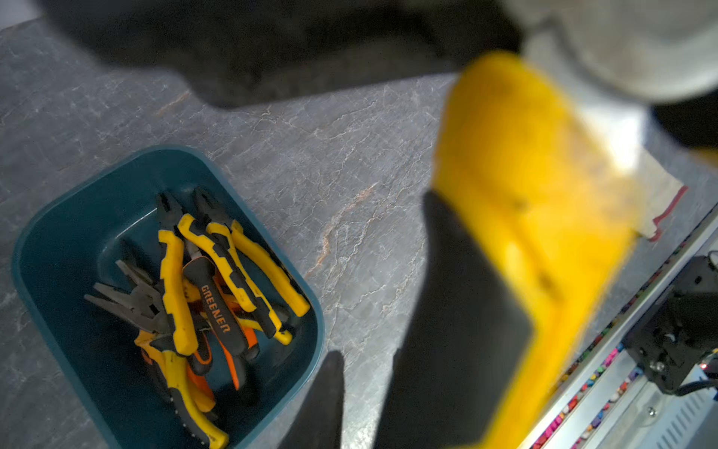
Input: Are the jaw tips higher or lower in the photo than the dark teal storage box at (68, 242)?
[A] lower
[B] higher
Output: A
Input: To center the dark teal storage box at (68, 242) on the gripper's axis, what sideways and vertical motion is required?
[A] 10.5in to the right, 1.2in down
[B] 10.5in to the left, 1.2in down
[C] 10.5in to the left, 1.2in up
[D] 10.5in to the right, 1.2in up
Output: B
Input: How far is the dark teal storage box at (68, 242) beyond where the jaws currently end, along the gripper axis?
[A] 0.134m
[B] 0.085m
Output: A
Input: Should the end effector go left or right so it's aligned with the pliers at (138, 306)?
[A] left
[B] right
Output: A
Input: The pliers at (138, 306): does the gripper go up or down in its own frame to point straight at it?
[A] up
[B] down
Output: B
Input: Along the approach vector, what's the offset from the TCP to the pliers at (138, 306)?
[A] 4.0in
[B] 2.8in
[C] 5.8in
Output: A
